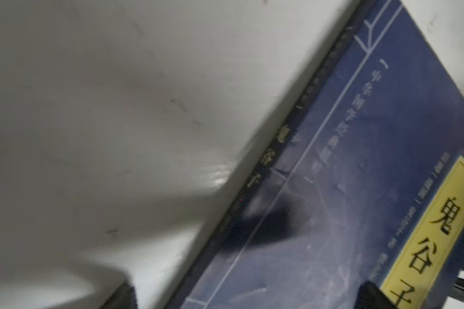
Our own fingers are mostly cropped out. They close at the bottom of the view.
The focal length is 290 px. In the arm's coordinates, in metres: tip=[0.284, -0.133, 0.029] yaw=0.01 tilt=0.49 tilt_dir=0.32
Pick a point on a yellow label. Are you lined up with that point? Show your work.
Yellow label: pixel (430, 232)
Spot straight below the gripper: (239, 286)
Error right in the picture ≈ 0.098 m
Error up in the picture ≈ -0.009 m, after correcting for the viewing angle (in raw pixels, the point is above the landing spot)
Picture right, in the arm's axes = (cos(yaw), sin(yaw)) = (cos(0.01), sin(0.01)) = (1.000, 0.010)
Picture up, in the arm's axes = (-sin(yaw), cos(yaw)) = (-0.010, 1.000)
Move = error right · picture right + error up · picture up = 0.098 · (1.000, 0.010) + (-0.009) · (-0.010, 1.000) = (0.098, -0.008) m
New position = tip + move = (0.284, -0.133) + (0.098, -0.008) = (0.382, -0.141) m
Distance to move = √(0.098² + (-0.008)²) = 0.098 m
Lined up (within 0.02 m)? 0.098 ≥ 0.02, so no
